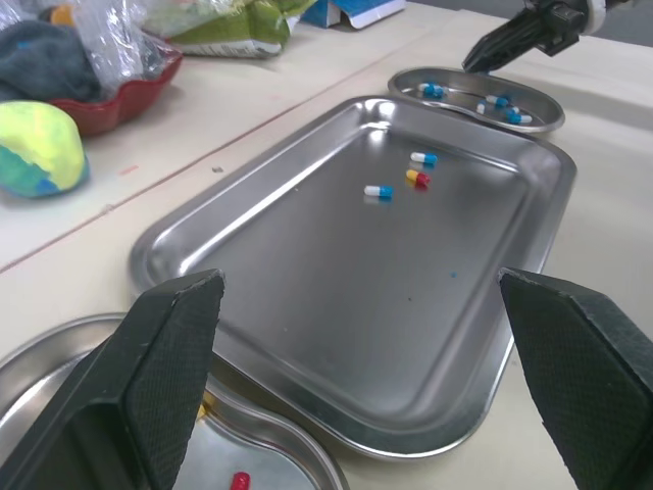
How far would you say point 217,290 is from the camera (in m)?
0.098

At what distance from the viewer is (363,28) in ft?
2.083

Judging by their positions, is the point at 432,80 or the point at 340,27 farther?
the point at 340,27

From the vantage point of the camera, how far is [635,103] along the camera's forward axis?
44.7cm

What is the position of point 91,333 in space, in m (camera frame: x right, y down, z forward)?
(-0.119, 0.043, 0.199)

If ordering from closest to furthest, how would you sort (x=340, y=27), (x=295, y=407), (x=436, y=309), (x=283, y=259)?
(x=295, y=407) < (x=436, y=309) < (x=283, y=259) < (x=340, y=27)

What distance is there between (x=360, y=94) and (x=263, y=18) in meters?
0.148

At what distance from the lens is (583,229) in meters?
0.285

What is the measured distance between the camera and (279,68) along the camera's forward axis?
49.9 cm

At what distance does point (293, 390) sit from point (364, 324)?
0.219 feet

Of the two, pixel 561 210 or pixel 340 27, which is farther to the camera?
pixel 340 27

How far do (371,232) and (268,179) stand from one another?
92 mm

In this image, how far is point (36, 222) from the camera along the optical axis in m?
0.277

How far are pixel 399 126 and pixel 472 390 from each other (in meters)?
0.281

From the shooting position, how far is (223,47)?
1.610ft

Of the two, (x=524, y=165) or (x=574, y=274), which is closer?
(x=574, y=274)

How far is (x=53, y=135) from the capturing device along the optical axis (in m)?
0.270

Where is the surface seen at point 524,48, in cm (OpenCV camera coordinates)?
(19.7, -20.1, 40.1)

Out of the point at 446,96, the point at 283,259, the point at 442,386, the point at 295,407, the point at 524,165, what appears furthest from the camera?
the point at 446,96

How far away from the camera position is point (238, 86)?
456 millimetres

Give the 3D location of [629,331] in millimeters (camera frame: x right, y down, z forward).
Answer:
(50, 14, 66)

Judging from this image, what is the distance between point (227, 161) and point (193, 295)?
27.7 cm

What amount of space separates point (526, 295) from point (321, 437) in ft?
0.373
